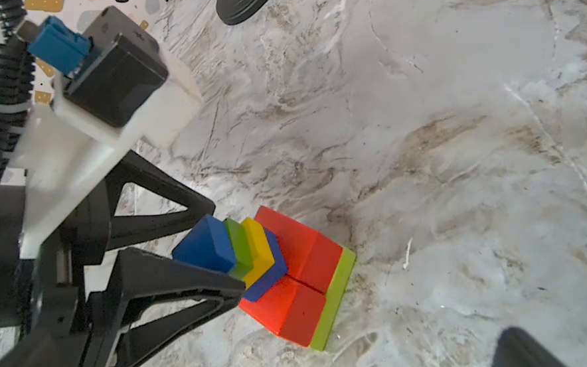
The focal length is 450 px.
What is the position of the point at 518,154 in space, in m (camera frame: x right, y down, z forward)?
(0.130, -0.018, 0.266)

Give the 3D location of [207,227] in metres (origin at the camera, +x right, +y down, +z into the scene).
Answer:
(-0.047, 0.020, 0.248)

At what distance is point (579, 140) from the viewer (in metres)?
0.248

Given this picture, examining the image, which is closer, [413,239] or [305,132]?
[413,239]

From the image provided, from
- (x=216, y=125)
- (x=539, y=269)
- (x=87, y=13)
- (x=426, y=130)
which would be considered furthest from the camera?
(x=87, y=13)

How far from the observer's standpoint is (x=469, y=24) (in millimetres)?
322

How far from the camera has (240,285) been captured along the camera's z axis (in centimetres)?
24.4

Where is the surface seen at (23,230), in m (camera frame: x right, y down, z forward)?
(-0.110, 0.017, 0.184)

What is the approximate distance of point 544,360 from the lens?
0.293 ft

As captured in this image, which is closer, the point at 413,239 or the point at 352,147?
the point at 413,239

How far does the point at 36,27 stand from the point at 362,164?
24.2cm

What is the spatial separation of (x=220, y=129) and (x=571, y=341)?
35.5 centimetres

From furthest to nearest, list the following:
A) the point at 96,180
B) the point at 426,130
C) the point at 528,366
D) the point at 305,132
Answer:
1. the point at 305,132
2. the point at 426,130
3. the point at 96,180
4. the point at 528,366

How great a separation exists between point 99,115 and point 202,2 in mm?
574

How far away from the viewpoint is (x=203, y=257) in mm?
241

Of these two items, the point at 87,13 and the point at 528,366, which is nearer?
the point at 528,366

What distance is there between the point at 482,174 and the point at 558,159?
40mm

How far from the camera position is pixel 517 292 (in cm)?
24.3

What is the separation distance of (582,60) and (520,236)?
0.348 ft

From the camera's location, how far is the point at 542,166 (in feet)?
0.840

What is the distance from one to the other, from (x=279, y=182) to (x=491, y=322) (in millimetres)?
193

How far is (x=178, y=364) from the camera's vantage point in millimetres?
384

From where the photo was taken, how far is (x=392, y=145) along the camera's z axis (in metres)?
0.328
